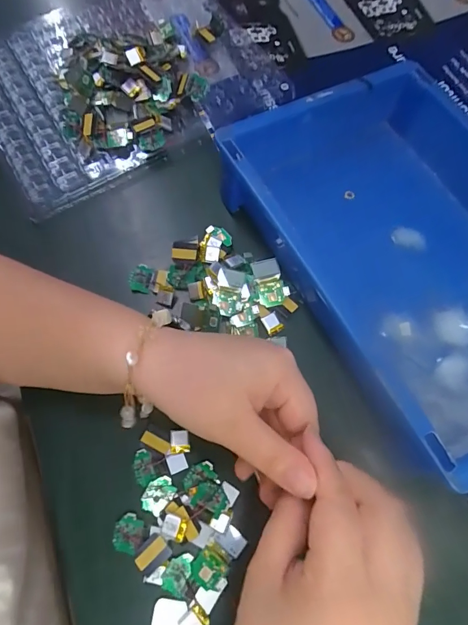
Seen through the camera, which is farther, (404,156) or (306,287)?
(404,156)

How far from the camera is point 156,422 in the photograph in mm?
301

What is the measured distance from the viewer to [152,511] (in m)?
0.284

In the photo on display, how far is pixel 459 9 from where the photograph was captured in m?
0.520

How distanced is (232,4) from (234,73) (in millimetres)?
126

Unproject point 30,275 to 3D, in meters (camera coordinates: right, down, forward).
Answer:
(-0.146, -0.027, 0.287)

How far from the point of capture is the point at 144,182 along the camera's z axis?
1.291ft

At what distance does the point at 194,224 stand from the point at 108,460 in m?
0.214

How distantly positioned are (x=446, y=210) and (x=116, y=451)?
35.4cm

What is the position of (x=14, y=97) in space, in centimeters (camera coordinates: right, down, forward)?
(-23.5, -23.1, 42.7)

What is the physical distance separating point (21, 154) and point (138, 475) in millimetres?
330

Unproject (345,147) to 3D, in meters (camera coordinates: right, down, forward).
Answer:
(0.103, -0.153, 0.372)

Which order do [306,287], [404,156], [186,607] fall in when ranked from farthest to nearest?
1. [404,156]
2. [306,287]
3. [186,607]

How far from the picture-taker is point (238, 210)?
0.371 metres

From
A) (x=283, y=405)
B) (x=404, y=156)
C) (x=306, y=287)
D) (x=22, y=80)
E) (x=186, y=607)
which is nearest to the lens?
(x=283, y=405)

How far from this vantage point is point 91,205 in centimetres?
38.0

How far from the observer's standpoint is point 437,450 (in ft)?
0.777

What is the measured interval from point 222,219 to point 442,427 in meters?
0.250

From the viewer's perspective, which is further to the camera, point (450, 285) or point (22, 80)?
point (22, 80)

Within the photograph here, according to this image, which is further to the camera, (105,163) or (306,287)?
(105,163)

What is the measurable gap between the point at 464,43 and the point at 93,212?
483 millimetres

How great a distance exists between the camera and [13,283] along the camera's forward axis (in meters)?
0.279

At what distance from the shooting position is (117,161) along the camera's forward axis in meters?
0.392
